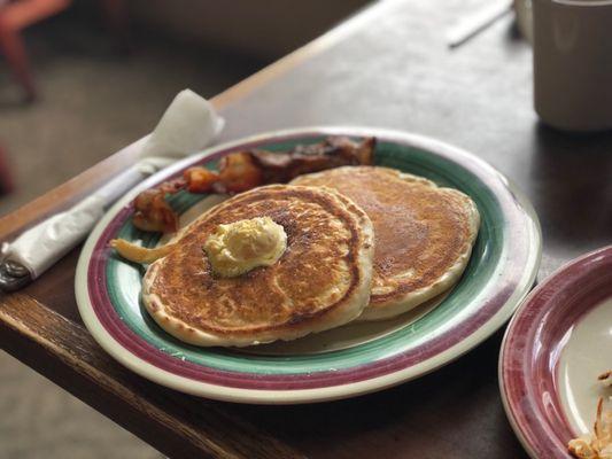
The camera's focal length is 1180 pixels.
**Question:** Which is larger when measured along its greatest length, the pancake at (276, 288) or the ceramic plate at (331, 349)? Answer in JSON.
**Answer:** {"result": "ceramic plate"}

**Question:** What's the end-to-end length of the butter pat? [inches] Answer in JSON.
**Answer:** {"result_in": 2.0}

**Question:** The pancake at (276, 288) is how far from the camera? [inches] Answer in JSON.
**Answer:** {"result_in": 27.6}

